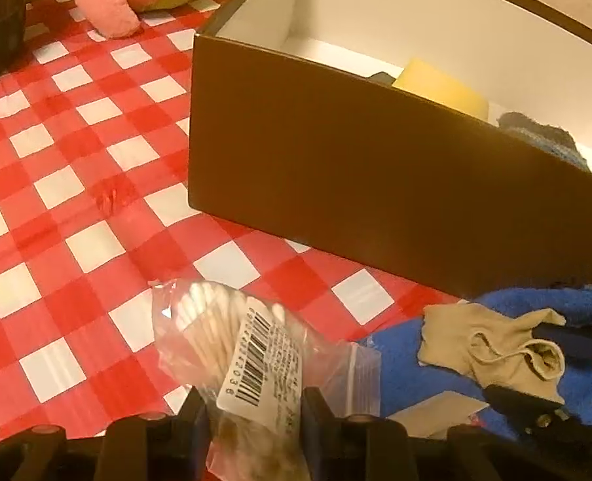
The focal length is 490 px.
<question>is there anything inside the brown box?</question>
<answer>Yes, a yellow item and some dark fabric-like items are visible in it.</answer>
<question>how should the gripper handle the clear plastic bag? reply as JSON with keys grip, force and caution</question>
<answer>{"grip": "pinch across the filled part of the bag", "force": "light", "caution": "thin plastic can slip or tear, and the contents can bend"}</answer>
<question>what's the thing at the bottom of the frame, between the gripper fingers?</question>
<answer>clear plastic bag of cotton swabs</answer>
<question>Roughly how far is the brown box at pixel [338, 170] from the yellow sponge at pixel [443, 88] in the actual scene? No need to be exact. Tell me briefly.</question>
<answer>roughly 15 cm</answer>
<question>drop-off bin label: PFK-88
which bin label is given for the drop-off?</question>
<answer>The drop-off bin label is PFK-88.</answer>
